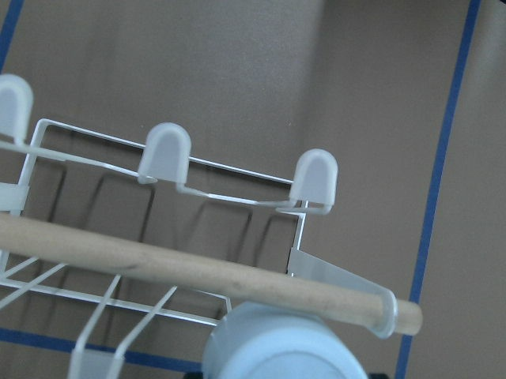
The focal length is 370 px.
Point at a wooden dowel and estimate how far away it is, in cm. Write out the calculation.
Pixel: (27, 237)
Opposite edges: (186, 288), (193, 254)
Size in pixels = √((193 − 186)² + (288 − 254)²) = 35 px
Physical size ≈ 1.3 cm
Depth = focal length × physical size ÷ size in pixels = 370 × 1.3 ÷ 35 = 13.7 cm
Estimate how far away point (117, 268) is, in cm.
13.6
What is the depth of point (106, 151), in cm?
30.3
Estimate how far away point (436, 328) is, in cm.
33.9
